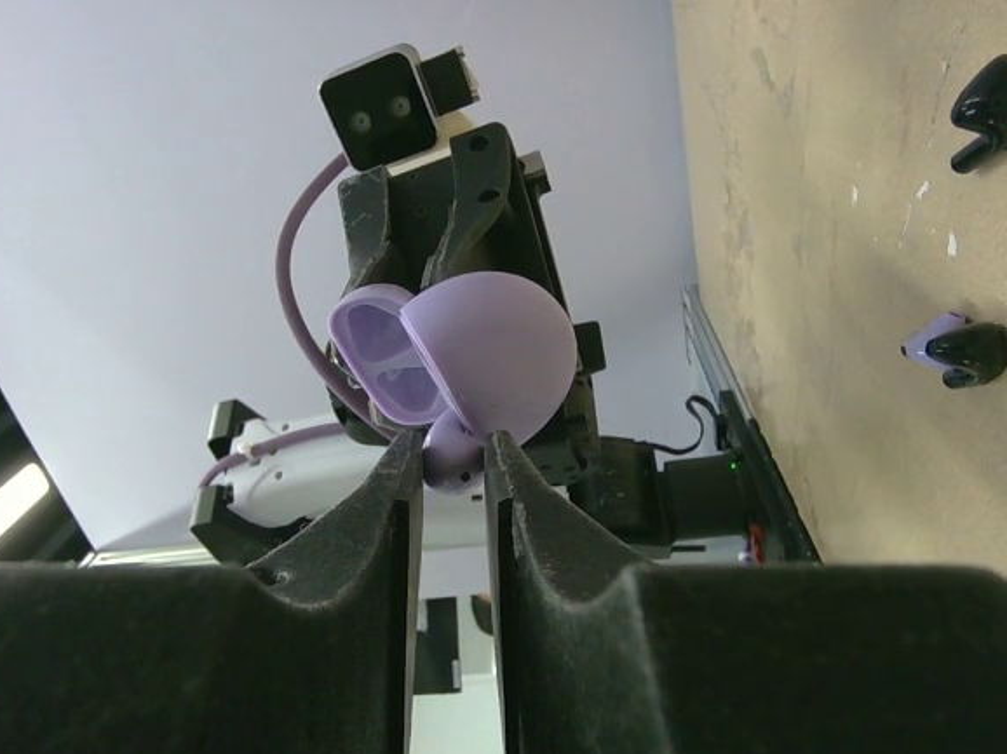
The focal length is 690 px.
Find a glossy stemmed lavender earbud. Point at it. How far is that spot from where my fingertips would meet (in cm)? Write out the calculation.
Where the fingertips would meet: pixel (455, 442), depth ≈ 15.0 cm
Glossy stemmed lavender earbud: pixel (966, 350), depth ≈ 17.6 cm
Forward = object depth - fingertip depth = 17.6 - 15.0 = 2.6 cm
Right of the fingertips ≈ 13.3 cm
Down from the fingertips ≈ -2.1 cm
Straight-line distance = sqrt(forward^2 + right^2 + down^2) = sqrt(2.6^2 + 13.3^2 + (-2.1)^2) = 13.7 cm
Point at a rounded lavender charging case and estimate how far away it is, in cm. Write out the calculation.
Position in the image: (471, 359)
Edge pixels: (423, 291), (526, 440)
Apparent size = sqrt((526 - 423)^2 + (440 - 291)^2) = 181 px
True size ≈ 4.0 cm
Distance from the camera = focal length * true size / apparent size = 690 * 4.0 / 181 = 15.2 cm
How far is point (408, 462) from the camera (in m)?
0.119
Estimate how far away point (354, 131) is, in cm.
28.8
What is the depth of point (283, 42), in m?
0.673
